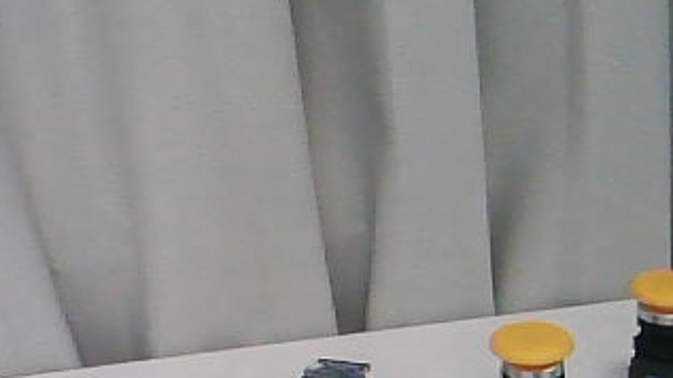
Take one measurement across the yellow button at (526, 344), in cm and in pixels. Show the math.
Physical size ≈ 3.8 cm
Edge pixels: (491, 344), (574, 344)
Size in the image = 574 - 491 = 83 px
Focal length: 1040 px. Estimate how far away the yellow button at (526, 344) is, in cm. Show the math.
Depth = focal length * physical size / size in the image = 1040 * 3.8 / 83 = 47.6 cm
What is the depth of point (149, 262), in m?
0.67
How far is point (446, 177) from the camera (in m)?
0.65
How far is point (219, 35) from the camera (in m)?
0.60
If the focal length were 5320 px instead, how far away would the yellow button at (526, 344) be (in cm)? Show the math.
Depth = focal length * physical size / size in the image = 5320 * 3.8 / 83 = 243.6 cm
